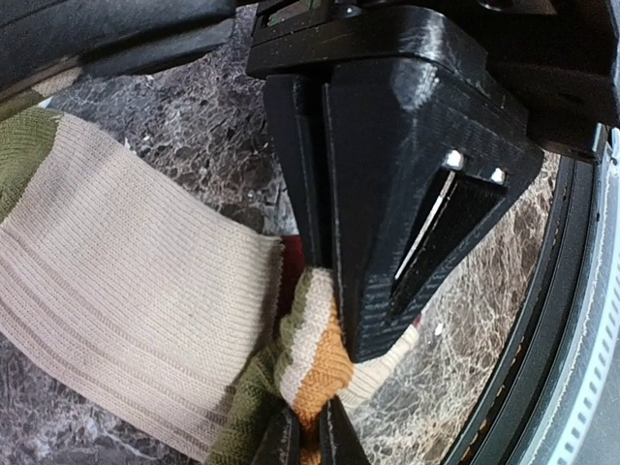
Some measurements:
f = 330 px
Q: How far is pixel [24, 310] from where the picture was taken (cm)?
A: 8.1 cm
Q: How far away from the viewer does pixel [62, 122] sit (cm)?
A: 9.1 cm
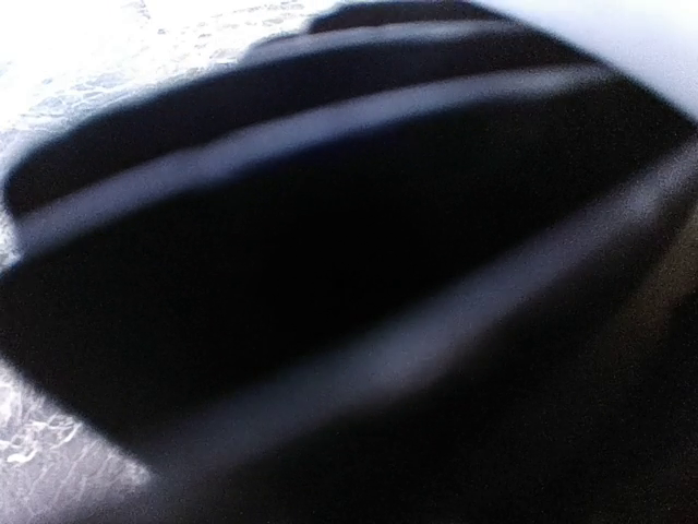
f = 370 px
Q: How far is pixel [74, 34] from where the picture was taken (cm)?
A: 17.4 cm
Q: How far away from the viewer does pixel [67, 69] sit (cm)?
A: 15.9 cm
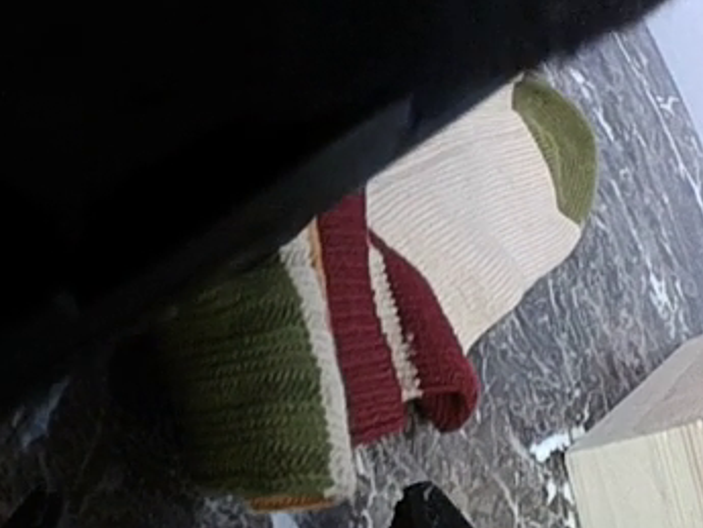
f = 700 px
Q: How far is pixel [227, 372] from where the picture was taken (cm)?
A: 11.2 cm
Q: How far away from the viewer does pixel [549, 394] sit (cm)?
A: 22.4 cm
